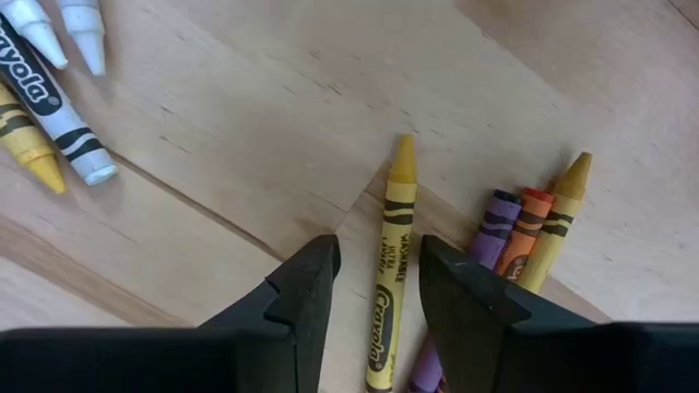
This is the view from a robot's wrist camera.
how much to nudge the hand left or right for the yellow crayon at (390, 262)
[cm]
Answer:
0.2 right
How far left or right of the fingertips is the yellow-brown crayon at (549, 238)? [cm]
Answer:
4.9 right
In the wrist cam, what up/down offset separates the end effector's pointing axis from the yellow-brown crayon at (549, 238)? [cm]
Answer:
0.7 up
